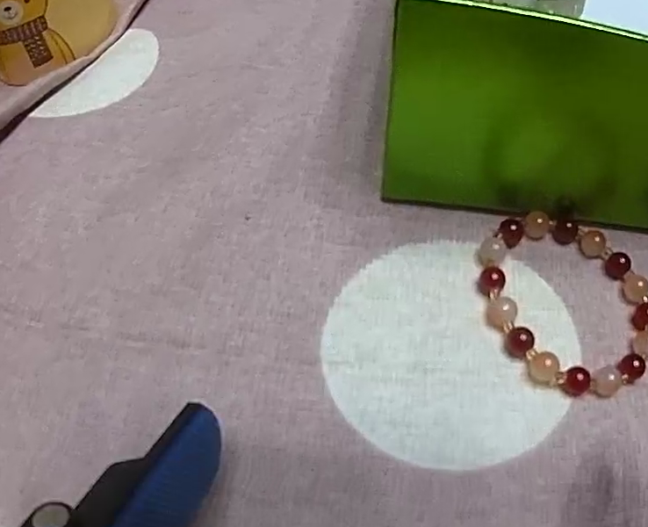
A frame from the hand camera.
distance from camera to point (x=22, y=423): 13.5 cm.
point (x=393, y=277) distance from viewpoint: 15.6 cm.
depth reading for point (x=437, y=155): 15.0 cm.
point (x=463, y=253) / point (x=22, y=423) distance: 14.3 cm.
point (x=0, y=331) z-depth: 15.1 cm.
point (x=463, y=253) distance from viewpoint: 16.0 cm.
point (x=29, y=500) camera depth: 12.4 cm.
